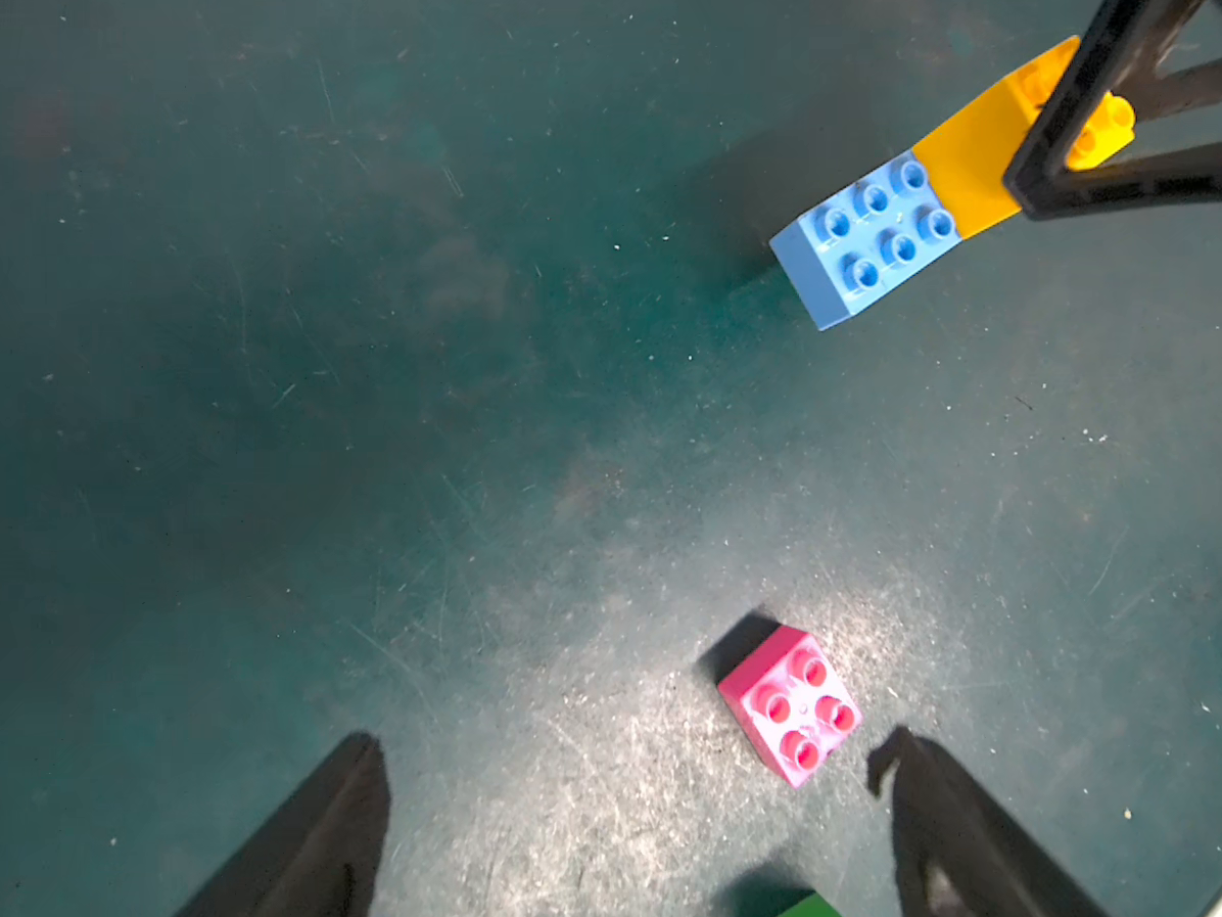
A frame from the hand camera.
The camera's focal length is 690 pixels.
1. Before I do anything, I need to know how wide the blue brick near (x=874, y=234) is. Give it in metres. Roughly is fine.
0.03
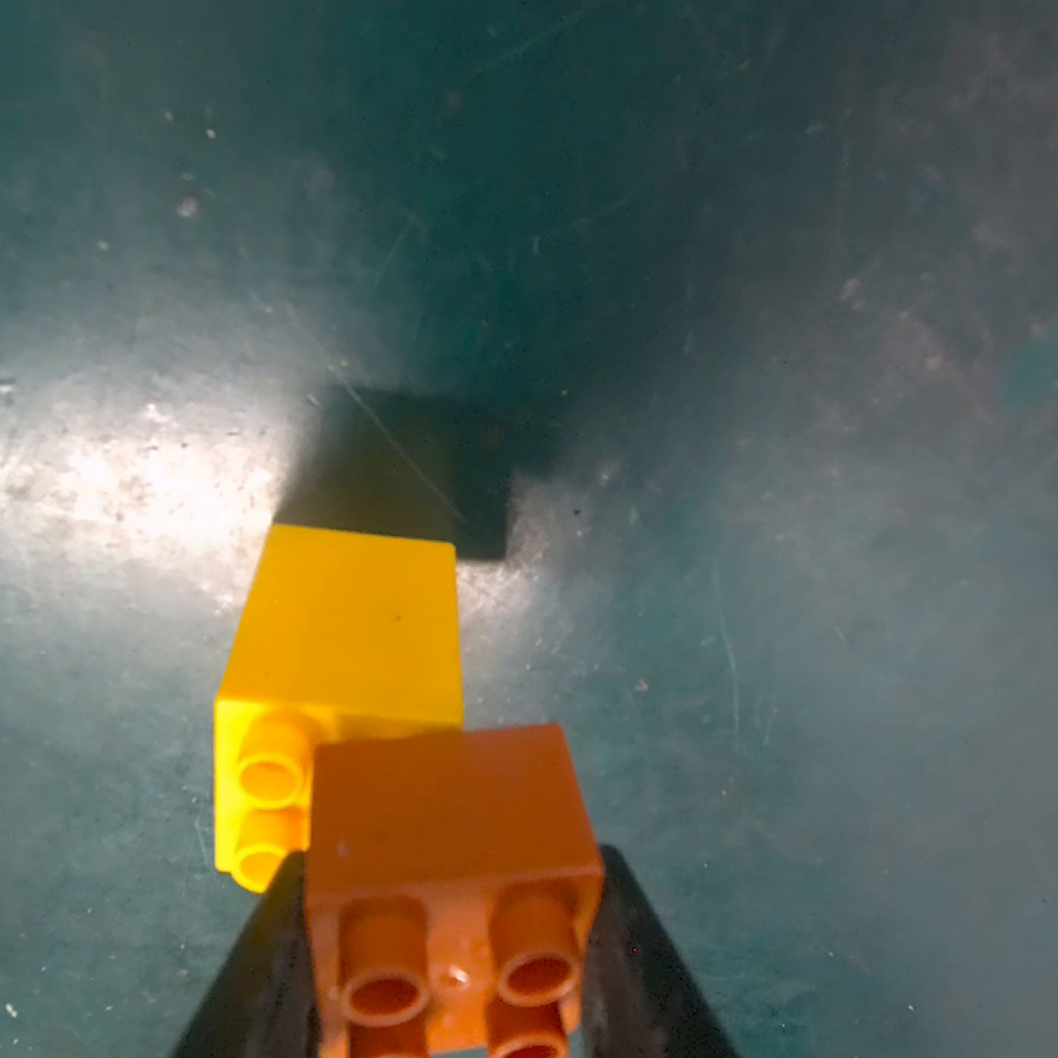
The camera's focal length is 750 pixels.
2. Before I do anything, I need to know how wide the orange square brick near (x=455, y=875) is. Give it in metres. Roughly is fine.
0.03
